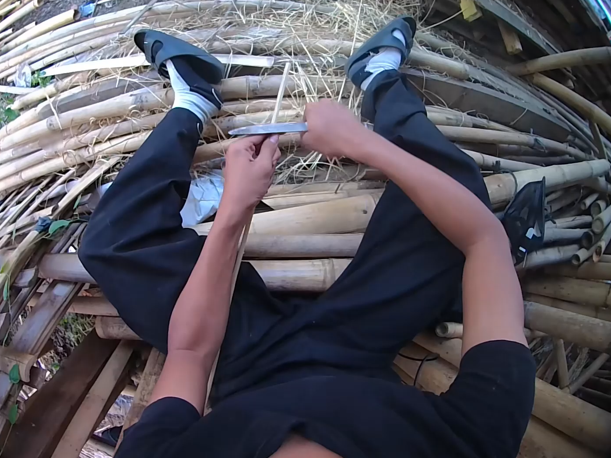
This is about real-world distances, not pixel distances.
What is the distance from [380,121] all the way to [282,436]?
0.51m

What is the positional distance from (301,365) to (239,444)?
239 mm

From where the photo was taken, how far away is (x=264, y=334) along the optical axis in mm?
414

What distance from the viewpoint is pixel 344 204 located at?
51.9 cm

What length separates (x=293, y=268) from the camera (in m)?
0.46

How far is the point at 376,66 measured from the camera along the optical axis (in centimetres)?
54.7

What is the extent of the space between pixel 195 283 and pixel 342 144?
0.27 meters

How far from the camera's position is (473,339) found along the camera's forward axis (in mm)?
219

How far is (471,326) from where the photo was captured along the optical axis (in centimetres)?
23.3

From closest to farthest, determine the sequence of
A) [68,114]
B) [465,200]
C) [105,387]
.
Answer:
[465,200]
[105,387]
[68,114]

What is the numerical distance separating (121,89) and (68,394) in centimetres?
84.7

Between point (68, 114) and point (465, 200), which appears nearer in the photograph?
point (465, 200)

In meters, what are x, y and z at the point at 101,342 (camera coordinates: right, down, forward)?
(-0.555, 0.327, 0.538)

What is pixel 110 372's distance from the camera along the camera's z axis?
44.3 cm

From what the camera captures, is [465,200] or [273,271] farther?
[273,271]

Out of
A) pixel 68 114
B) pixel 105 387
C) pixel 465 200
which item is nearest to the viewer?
pixel 465 200

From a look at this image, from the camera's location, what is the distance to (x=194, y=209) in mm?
587

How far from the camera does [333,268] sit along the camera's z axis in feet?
1.55

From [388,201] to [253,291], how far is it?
276mm

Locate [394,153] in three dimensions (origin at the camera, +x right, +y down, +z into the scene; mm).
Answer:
(120, -99, 335)

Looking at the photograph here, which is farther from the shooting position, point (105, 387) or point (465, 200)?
point (105, 387)

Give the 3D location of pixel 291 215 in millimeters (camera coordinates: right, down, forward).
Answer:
(-26, -25, 517)

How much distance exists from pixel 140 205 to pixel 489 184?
0.74 metres
